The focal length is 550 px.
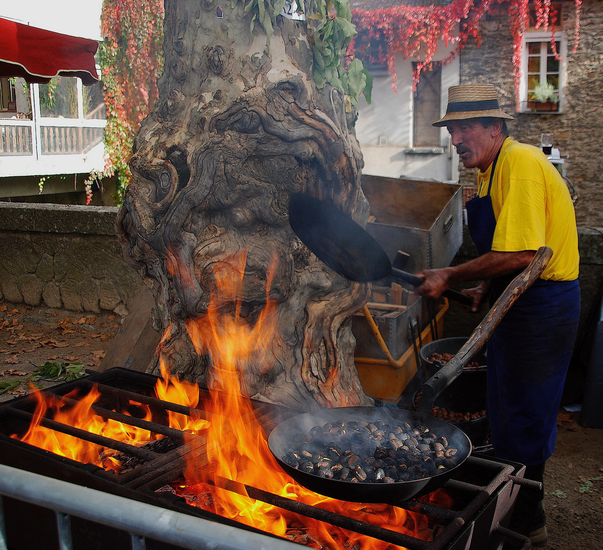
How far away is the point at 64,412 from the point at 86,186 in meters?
11.3

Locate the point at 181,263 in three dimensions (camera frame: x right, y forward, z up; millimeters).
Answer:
(-667, 3064, 66)

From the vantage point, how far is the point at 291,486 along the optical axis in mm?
2355

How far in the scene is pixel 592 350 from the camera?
178 inches

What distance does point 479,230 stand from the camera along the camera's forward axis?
10.9 ft

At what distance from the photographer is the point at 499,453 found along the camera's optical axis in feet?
10.8

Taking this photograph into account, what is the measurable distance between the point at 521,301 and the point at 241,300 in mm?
1577

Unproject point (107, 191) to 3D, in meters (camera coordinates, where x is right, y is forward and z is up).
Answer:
(-5.25, 14.91, 2.26)

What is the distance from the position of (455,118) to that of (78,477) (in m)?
2.64

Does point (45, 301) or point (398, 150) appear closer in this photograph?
point (45, 301)

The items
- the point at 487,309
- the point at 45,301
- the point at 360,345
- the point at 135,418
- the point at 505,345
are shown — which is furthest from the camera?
the point at 45,301

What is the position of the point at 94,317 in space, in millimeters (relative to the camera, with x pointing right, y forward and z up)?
(-2625, 7008, -540)

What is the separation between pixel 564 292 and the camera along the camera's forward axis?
10.1 ft

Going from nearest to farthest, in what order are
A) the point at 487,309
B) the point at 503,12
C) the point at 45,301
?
the point at 487,309 < the point at 45,301 < the point at 503,12

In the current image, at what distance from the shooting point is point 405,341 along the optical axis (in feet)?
14.5

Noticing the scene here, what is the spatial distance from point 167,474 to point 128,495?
0.19m

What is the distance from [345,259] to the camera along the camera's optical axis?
2.74 metres

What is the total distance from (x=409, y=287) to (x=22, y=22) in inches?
202

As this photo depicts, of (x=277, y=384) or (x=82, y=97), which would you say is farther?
(x=82, y=97)

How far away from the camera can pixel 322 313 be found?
11.1 feet

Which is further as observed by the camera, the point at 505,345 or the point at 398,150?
the point at 398,150

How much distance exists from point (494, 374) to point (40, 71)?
4.95m

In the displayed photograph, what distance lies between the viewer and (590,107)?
13367mm
